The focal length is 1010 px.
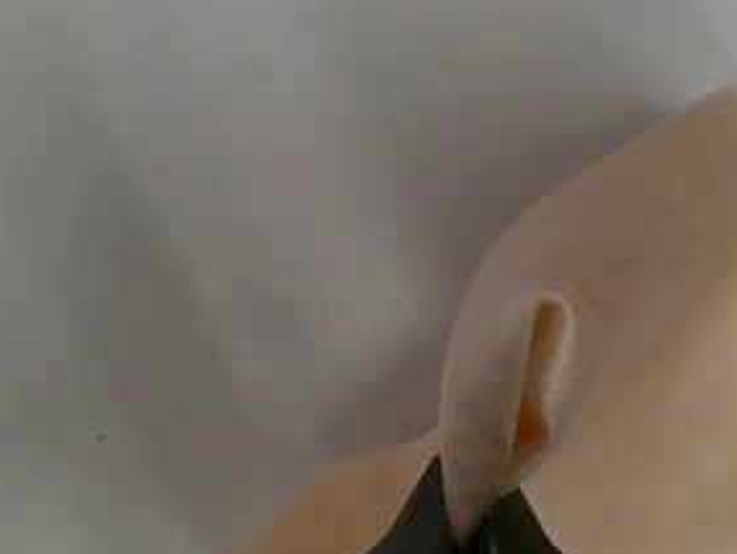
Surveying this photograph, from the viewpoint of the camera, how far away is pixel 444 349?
327 millimetres

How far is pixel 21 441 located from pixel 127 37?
13.8 centimetres

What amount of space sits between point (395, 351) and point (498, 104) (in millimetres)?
86

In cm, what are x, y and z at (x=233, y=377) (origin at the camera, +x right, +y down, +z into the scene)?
(-4.4, 3.4, 33.8)

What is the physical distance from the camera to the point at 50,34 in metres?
0.339

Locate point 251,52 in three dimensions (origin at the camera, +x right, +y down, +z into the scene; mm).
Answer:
(-36, -70, 330)

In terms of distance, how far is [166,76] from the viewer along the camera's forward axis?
1.098 feet

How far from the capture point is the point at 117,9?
33.5cm

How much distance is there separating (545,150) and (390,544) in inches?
9.13

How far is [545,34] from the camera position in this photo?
0.317m

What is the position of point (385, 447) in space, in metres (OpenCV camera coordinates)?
(0.006, 0.057, 0.333)

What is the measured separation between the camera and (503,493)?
124 millimetres

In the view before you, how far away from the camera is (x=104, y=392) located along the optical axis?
34.5cm

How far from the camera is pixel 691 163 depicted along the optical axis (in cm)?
29.6

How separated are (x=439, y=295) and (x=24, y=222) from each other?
0.137 meters

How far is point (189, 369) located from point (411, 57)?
0.124 metres

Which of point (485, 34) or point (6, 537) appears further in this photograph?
point (6, 537)

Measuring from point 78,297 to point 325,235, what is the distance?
0.085 m

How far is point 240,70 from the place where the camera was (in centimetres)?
33.1
